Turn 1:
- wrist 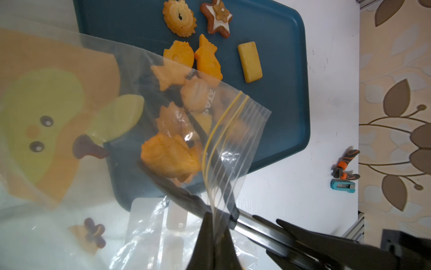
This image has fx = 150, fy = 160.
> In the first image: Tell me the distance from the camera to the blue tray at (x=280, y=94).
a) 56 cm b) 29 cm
b)
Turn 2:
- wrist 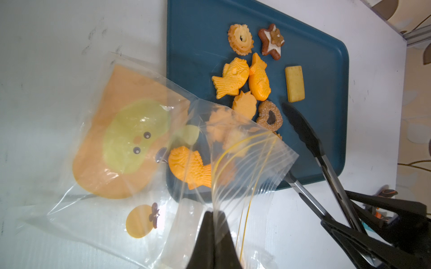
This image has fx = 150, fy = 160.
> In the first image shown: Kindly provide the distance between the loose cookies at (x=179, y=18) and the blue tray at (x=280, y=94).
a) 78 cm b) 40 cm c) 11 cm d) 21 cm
d)
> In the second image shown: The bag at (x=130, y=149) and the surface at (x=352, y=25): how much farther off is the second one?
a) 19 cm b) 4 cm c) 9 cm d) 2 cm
a)
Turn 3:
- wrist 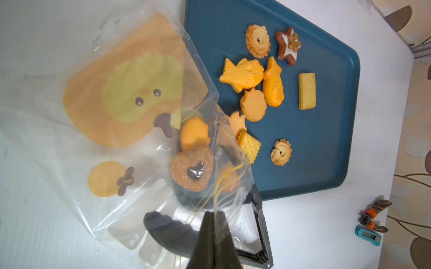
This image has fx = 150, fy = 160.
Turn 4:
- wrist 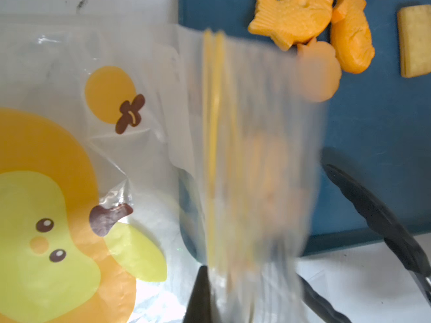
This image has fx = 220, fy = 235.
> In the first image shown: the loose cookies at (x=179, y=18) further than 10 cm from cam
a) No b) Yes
b)
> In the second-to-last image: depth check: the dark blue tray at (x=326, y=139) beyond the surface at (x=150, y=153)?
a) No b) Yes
b)
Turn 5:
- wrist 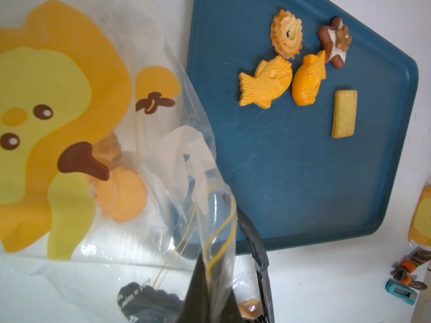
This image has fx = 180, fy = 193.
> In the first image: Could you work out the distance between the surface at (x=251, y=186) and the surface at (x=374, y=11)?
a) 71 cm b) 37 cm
a)
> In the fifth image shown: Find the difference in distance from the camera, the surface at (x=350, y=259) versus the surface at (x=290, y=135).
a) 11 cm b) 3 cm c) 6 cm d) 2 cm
a)
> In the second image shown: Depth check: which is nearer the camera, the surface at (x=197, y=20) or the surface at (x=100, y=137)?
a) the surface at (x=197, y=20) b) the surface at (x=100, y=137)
b)
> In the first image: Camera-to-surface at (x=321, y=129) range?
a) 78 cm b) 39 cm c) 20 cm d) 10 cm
b)
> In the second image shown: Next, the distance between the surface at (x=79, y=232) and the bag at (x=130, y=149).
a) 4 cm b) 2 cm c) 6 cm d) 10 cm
d)
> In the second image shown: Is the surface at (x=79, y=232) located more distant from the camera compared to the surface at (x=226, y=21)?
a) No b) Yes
a)
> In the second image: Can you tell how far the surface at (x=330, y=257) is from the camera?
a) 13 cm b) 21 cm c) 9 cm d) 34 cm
d)
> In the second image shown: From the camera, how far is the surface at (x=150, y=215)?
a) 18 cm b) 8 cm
a)
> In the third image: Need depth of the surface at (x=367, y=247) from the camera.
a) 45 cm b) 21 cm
a)
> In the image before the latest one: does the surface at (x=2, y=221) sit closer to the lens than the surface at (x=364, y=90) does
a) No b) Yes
b)
